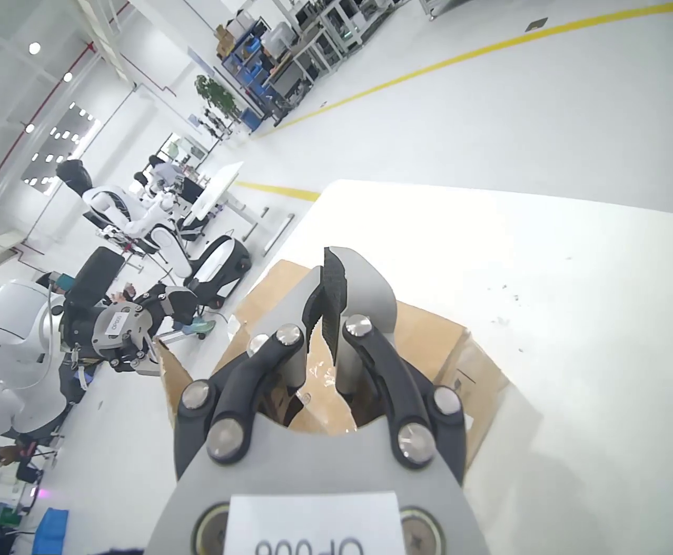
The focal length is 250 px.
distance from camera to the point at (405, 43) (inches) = 104.0
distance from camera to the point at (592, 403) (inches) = 8.9
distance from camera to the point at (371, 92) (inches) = 101.0
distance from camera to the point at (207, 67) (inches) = 195.6
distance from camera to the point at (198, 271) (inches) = 85.8
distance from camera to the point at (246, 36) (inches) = 179.0
